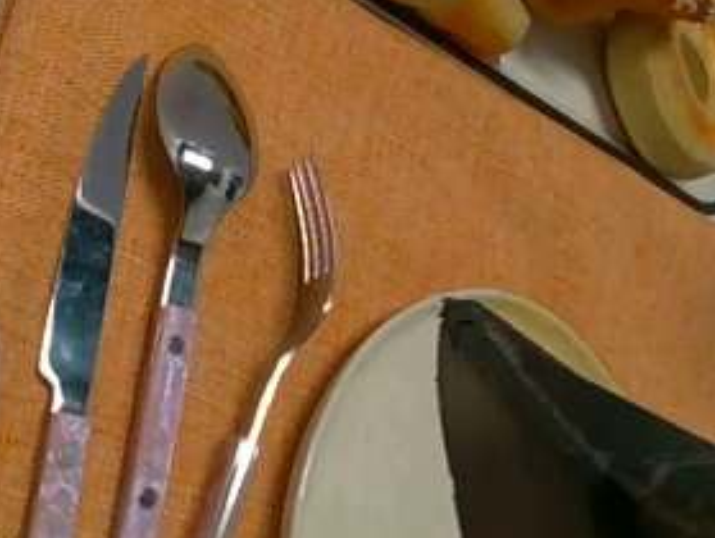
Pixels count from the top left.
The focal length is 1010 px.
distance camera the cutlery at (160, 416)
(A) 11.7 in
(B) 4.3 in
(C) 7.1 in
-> (A) 11.7 in
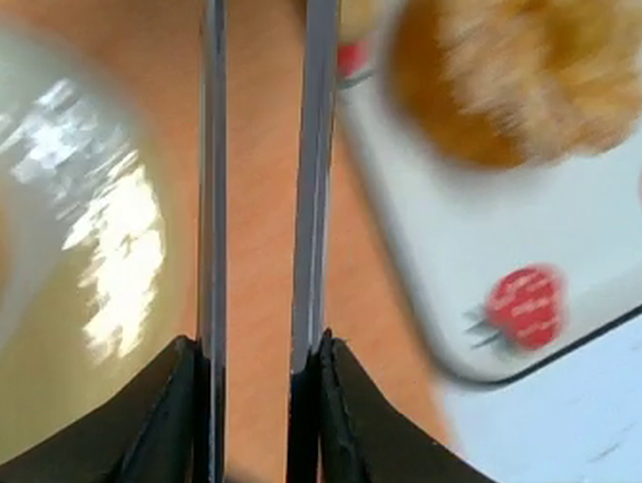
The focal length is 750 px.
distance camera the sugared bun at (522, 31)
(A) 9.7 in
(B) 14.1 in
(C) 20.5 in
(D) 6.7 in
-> (B) 14.1 in
